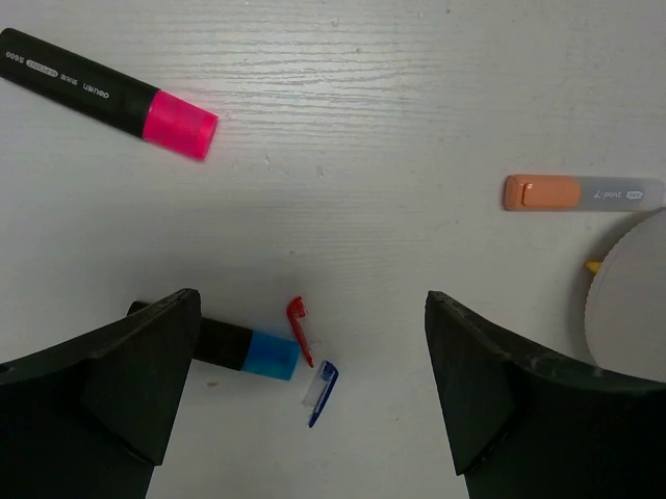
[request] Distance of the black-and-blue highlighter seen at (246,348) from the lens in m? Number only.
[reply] 0.249
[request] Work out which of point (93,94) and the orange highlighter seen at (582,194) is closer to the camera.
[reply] point (93,94)
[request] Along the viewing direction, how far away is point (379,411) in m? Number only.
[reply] 0.297
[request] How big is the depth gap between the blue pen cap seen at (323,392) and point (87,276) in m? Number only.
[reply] 0.047
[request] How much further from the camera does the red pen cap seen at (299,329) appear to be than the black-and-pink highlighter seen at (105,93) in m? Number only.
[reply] 0.064
